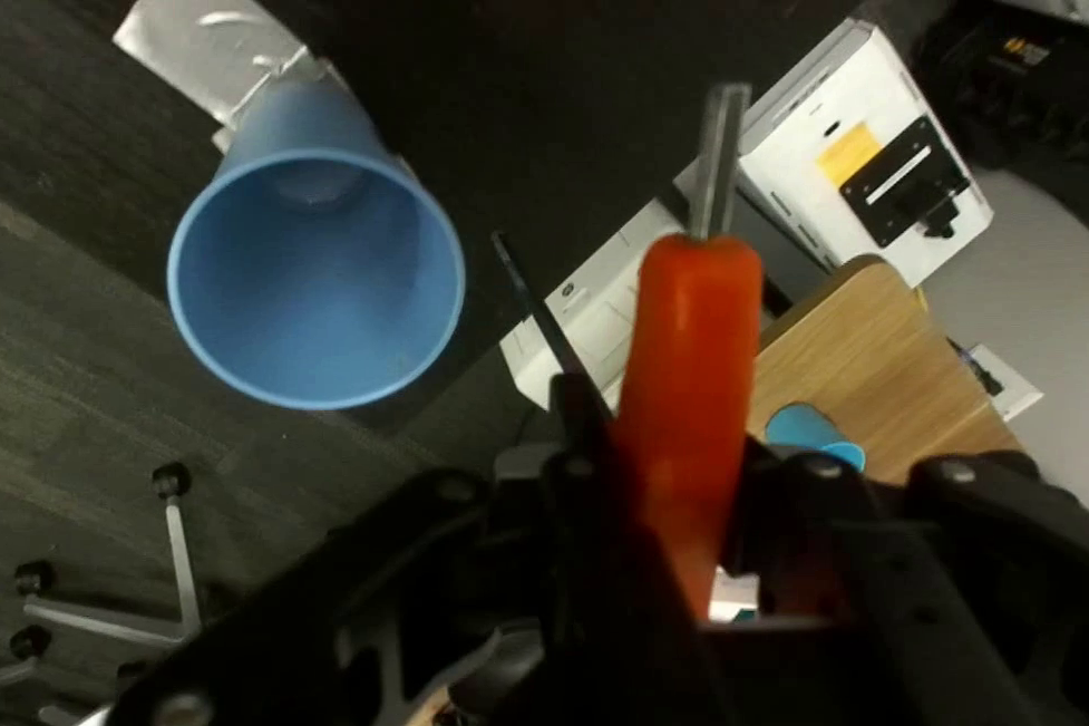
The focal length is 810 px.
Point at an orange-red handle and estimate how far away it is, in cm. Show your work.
Pixel: (688, 347)
Endpoints: (619, 412), (745, 432)
Apparent size = √((745 - 619)² + (432 - 412)²) = 128 px
Physical size ≈ 2.2 cm
Depth = focal length · physical size / apparent size = 810 · 2.2 / 128 = 13.9 cm
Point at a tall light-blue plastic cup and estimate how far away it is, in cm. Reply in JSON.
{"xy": [314, 279], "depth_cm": 33.1}
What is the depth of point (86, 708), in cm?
200.0
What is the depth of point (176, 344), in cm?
145.4
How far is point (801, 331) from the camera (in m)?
0.81
